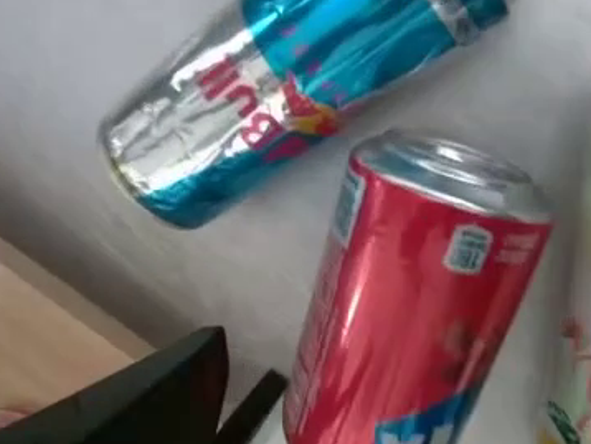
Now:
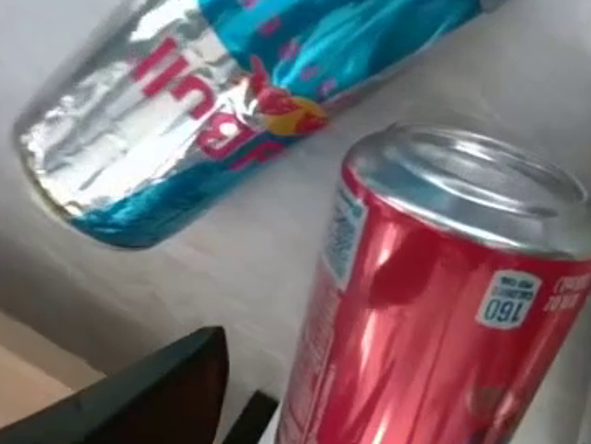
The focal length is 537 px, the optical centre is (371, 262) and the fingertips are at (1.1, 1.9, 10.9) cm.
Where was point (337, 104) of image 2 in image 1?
[348, 111]
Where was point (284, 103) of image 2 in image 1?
[308, 107]
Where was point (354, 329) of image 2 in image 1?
[352, 278]
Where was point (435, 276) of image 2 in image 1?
[416, 232]
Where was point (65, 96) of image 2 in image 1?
[144, 101]
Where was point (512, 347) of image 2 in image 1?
[473, 290]
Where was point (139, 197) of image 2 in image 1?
[192, 179]
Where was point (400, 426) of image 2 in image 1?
[386, 362]
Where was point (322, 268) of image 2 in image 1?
[331, 236]
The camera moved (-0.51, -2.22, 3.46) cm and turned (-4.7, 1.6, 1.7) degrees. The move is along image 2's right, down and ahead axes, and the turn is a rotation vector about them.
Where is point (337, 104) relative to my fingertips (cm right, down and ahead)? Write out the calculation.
Match in image 1: (348, 111)
Lens distortion: small
With the camera's turn undone = (348, 111) rotated by (4.7, -1.6, -1.7) degrees = (327, 63)
Shift in y = 63 - 104 = -41 px
Pixels from centre = 63 - 262 = -199 px
Depth = (focal length × move down - pixels from centre × move ahead) / shift = (537 × (-2.22) - (-199) × 3.46) / (-41) = (-1192.14 - (-688.54)) / (-41) = -503.6 / (-41) = 12.3 cm
Right of the camera = (x - centre x) × depth / focal length = (337 - 371) × 12.3 / 537 = -0.8 cm
Down from the camera = (y - centre y) × depth / focal length = (104 - 262) × 12.3 / 537 = -3.6 cm
Offset = (right, down, depth) - fingertips = (-0.8, -3.6, 12.3) - (1.1, 1.9, 10.9) = (-1.9, -5.5, 1.4) cm
Between the fingers? no
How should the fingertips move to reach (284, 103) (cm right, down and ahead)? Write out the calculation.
Match in image 1: (308, 107)
Lens distortion: small
With the camera's turn undone = (308, 107) rotated by (4.7, -1.6, -1.7) degrees = (285, 60)
Shift in y = 60 - 103 = -43 px
Pixels from centre = 60 - 262 = -202 px
Depth = (focal length × move down - pixels from centre × move ahead) / shift = (537 × (-2.22) - (-202) × 3.46) / (-43) = (-1192.14 - (-698.92)) / (-43) = -493.22 / (-43) = 11.5 cm
Right of the camera = (x - centre x) × depth / focal length = (284 - 371) × 11.5 / 537 = -1.9 cm
Down from the camera = (y - centre y) × depth / focal length = (103 - 262) × 11.5 / 537 = -3.4 cm
Offset = (right, down, depth) - fingertips = (-1.9, -3.4, 11.5) - (1.1, 1.9, 10.9) = (-3.0, -5.3, 0.6) cm
Between the fingers? no
